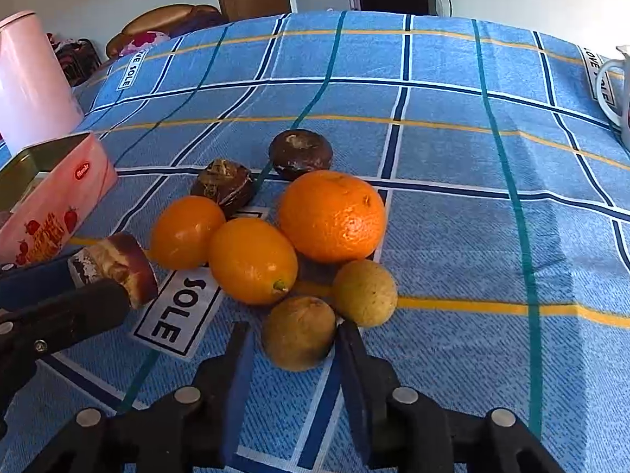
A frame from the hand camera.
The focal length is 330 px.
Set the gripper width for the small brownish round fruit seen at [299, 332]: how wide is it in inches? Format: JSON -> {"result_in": 1.0}
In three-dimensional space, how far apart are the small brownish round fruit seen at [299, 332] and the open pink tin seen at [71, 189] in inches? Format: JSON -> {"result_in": 8.0}
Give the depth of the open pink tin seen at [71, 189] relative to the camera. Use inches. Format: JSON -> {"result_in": 8.1}
